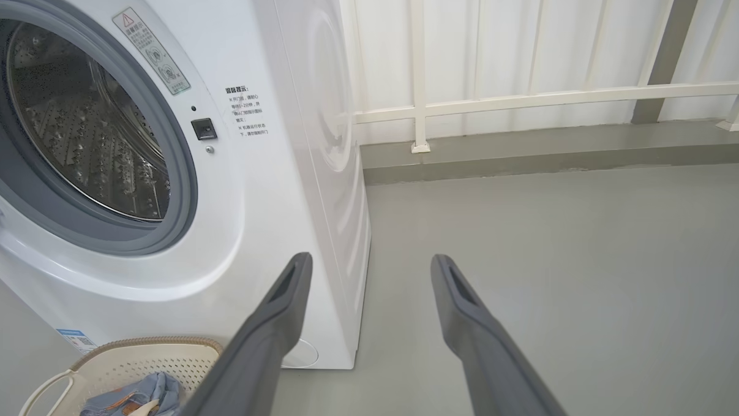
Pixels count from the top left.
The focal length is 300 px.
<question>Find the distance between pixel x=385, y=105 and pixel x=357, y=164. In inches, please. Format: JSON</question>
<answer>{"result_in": 21}</answer>
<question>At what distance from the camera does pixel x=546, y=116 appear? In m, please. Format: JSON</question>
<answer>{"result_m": 1.23}</answer>
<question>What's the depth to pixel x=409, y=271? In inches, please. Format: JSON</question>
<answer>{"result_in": 30}</answer>
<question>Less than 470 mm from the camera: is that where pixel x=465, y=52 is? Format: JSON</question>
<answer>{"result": false}</answer>
